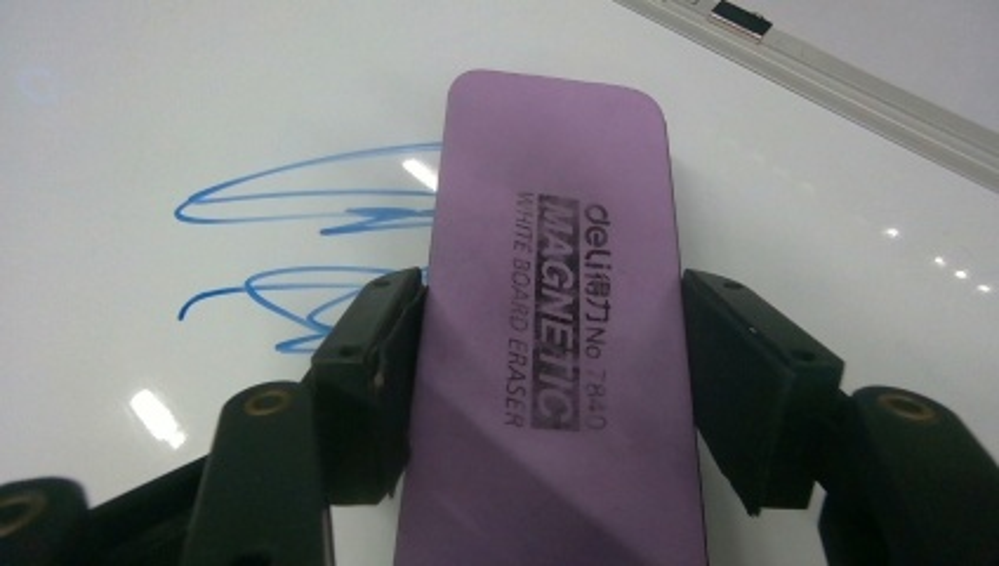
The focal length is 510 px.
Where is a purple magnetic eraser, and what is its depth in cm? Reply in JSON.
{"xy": [552, 479], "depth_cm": 7.9}
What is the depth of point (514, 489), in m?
0.078
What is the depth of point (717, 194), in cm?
13.9
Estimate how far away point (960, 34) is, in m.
0.171
